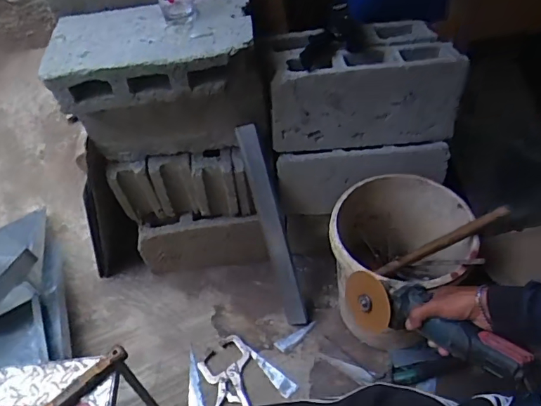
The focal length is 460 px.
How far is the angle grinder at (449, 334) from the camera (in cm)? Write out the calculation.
Edges: (344, 291), (534, 359)
Actual size ≈ 30.1 cm
Apparent size = sqrt((534 - 344)^2 + (359 - 291)^2) = 202 px
Depth = focal length * actual size / apparent size = 460 * 30.1 / 202 = 68.5 cm
